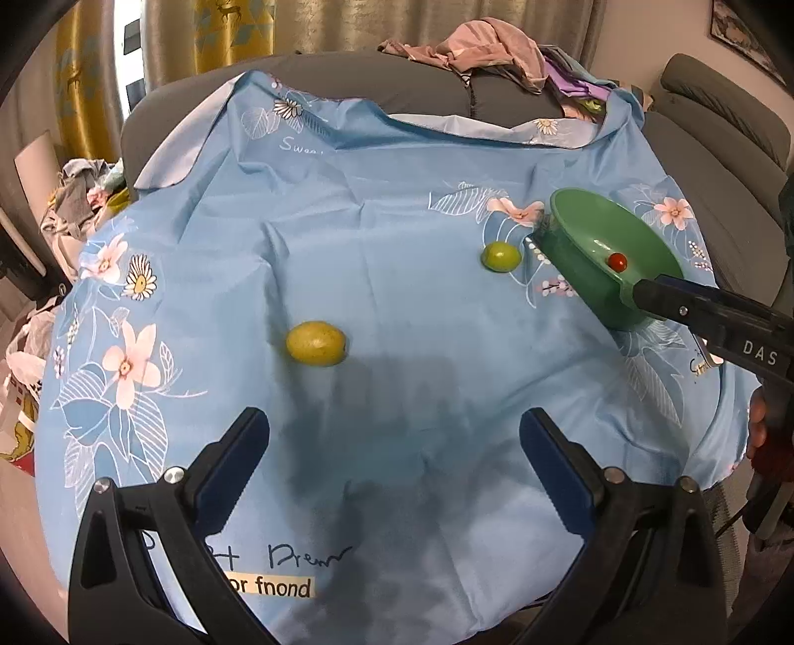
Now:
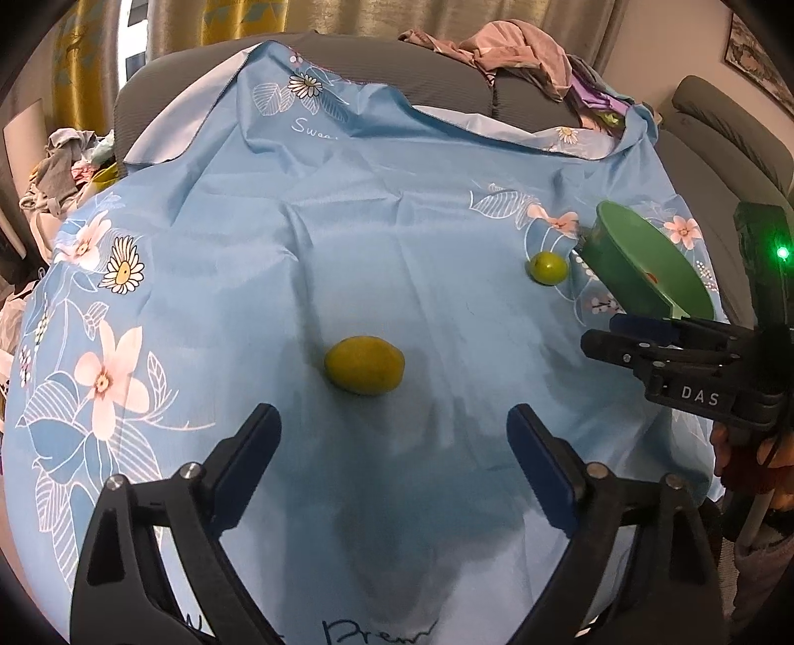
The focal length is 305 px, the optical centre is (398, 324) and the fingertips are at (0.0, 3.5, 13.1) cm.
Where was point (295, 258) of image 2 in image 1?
[268, 265]
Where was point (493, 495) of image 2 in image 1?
[424, 452]
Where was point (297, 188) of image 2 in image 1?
[278, 206]
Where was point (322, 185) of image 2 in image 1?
[299, 201]
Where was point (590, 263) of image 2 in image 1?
[545, 249]
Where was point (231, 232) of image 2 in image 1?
[222, 248]
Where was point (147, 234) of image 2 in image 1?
[158, 252]
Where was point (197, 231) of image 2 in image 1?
[197, 248]
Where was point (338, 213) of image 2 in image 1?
[309, 225]
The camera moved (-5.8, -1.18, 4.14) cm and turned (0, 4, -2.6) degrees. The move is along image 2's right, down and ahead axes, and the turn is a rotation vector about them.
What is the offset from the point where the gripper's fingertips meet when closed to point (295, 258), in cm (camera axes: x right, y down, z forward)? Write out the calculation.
Same point in image 1: (268, 265)
Lens distortion: too large to triangulate
Estimated depth: about 20.1 cm
Right of the camera: about -7.2 cm
Down from the camera: about -4.6 cm
From the fingertips = (right, down, depth) - fingertips = (-7.2, -4.6, 20.1) - (0.0, 3.5, 13.1) = (-7.2, -8.1, 7.0) cm
Is that point where the fingertips would close? no
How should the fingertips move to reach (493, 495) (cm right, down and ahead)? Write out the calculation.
Same point in image 1: (424, 452)
Lens distortion: too large to triangulate
Estimated depth: about 14.9 cm
Right of the camera: about 5.5 cm
Down from the camera: about 9.9 cm
From the fingertips = (right, down, depth) - fingertips = (5.5, 9.9, 14.9) - (0.0, 3.5, 13.1) = (5.5, 6.4, 1.8) cm
Is that point where the fingertips would close? no
